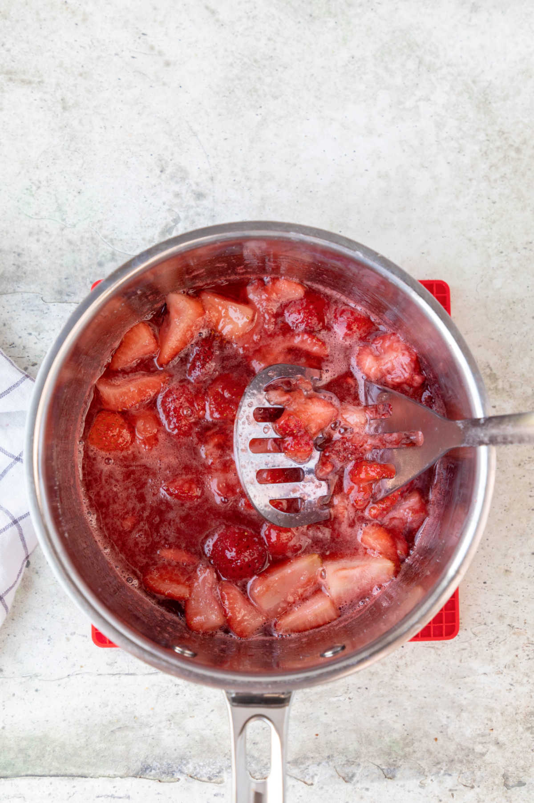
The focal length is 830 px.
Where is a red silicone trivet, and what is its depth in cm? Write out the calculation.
Pixel: (451, 610)
Endpoints: (412, 638), (447, 285)
Span in the image = sqrt((447 - 412)^2 + (638 - 285)^2) = 355 px
True span ≈ 17.5 cm
Depth = focal length * true span / span in the image = 830 * 17.5 / 355 = 40.9 cm
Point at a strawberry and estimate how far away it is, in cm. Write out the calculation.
Pixel: (355, 577)
Endpoints: (324, 585), (394, 568)
Span in the image = sqrt((394 - 324)^2 + (585 - 568)^2) = 72 px
True span ≈ 3.3 cm
Depth = focal length * true span / span in the image = 830 * 3.3 / 72 = 38.0 cm
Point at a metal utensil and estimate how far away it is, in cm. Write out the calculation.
Pixel: (275, 459)
Endpoints: (256, 374), (291, 525)
Span in the image = sqrt((291 - 256)^2 + (525 - 374)^2) = 155 px
True span ≈ 7.0 cm
Depth = focal length * true span / span in the image = 830 * 7.0 / 155 = 37.5 cm
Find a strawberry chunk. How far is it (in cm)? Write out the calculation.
Pixel: (285, 584)
Endpoints: (254, 603), (320, 561)
Span in the image = sqrt((320 - 254)^2 + (603 - 561)^2) = 78 px
True span ≈ 3.6 cm
Depth = focal length * true span / span in the image = 830 * 3.6 / 78 = 38.3 cm
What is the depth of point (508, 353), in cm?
43.0
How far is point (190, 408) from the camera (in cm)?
38.5
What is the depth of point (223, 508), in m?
0.39
